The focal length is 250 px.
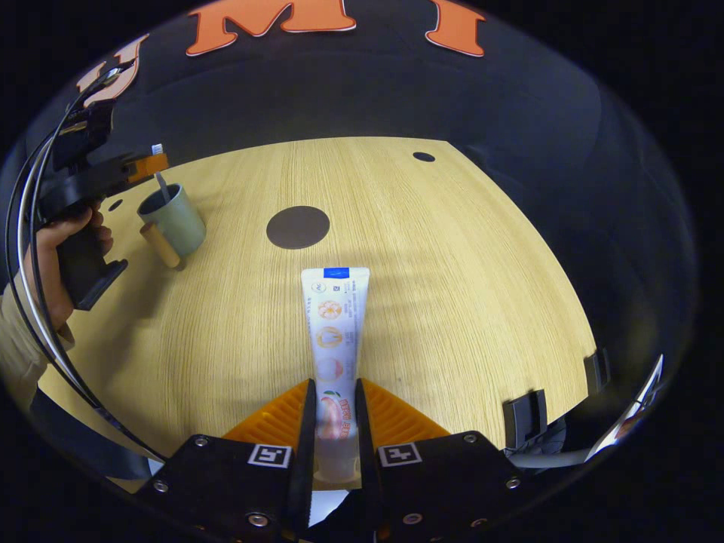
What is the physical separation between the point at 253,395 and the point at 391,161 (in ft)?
1.756

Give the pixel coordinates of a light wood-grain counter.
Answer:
(435, 302)

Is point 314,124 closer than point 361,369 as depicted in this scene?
No

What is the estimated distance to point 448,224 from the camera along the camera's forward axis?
0.361 metres

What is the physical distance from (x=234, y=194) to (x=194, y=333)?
303 mm

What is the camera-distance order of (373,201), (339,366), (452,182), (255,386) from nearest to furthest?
(339,366)
(255,386)
(373,201)
(452,182)

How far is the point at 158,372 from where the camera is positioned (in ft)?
0.601

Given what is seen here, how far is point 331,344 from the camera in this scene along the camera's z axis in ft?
0.392

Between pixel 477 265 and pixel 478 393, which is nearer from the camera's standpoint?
pixel 478 393

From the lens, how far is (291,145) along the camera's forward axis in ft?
1.745

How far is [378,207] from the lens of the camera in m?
0.376

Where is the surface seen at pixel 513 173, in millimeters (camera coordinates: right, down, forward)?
(517, -365, 625)

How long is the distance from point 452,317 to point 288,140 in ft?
2.028

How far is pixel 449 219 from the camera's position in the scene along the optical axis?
14.55 inches

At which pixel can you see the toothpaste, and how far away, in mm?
(334,332), 120 mm

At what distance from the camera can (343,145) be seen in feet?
1.758

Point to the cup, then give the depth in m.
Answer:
[173, 220], 0.245 m

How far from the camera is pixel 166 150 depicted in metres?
0.438

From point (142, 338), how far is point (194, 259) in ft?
0.502

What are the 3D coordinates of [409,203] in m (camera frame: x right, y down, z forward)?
(0.083, -0.129, 0.388)
